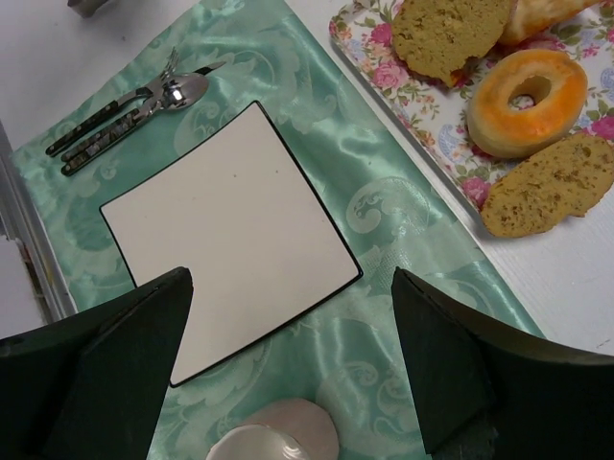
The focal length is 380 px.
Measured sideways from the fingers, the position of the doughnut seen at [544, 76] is 20 cm to the right.
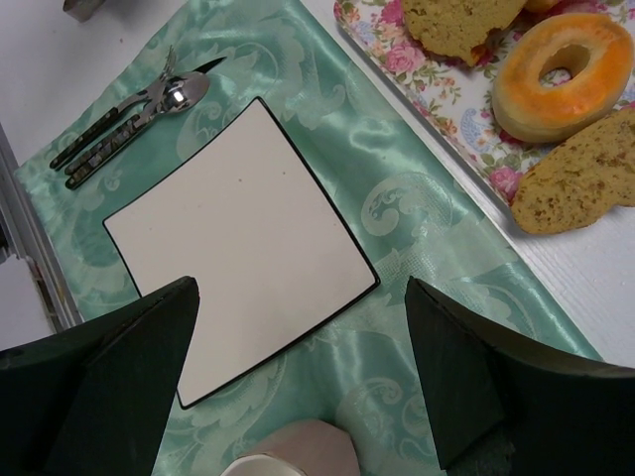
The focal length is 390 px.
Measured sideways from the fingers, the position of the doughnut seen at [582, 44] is 20 cm to the right.
